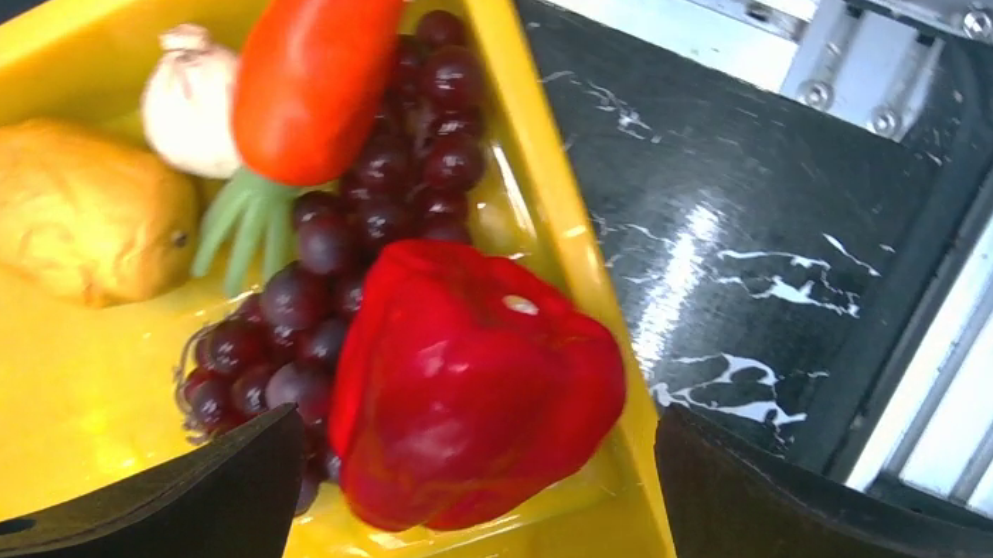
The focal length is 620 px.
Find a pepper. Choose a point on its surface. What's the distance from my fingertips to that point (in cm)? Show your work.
Where the fingertips would meet: pixel (454, 412), depth ≈ 14.9 cm
Pepper: pixel (465, 390), depth ≈ 14.3 cm
Forward = object depth − fingertip depth = 14.3 − 14.9 = -0.6 cm
Right of the fingertips ≈ 0.3 cm
Down from the fingertips ≈ -0.6 cm
Distance = √(forward² + right² + down²) = √((-0.6)² + 0.3² + (-0.6)²) = 0.9 cm
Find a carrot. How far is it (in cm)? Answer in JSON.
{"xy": [310, 77], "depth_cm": 17.5}
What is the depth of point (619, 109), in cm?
23.2
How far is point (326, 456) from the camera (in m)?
0.208
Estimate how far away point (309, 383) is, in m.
0.193
